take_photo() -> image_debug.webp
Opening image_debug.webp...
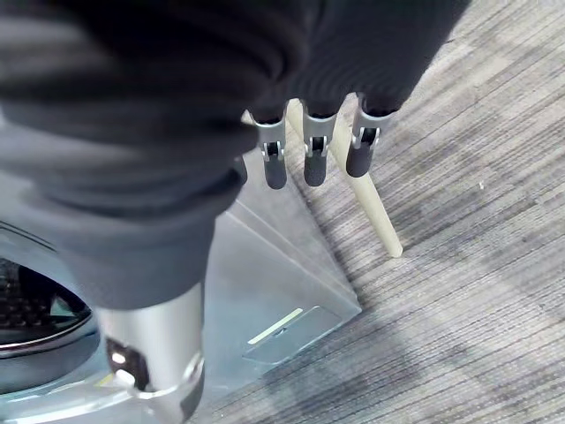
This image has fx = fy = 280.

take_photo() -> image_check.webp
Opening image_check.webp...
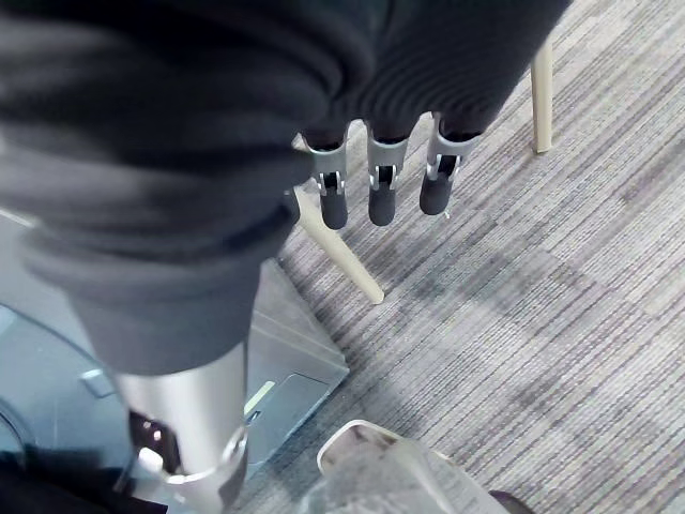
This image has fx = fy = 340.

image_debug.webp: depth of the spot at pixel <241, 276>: 29 cm
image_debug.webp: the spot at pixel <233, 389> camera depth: 54 cm
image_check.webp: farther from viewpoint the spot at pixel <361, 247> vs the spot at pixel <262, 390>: the spot at pixel <361, 247>
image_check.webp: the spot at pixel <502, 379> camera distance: 40 cm
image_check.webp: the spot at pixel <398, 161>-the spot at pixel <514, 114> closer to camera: the spot at pixel <398, 161>
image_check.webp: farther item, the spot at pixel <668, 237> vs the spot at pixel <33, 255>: the spot at pixel <668, 237>
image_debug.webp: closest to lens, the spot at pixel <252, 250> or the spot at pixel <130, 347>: the spot at pixel <130, 347>
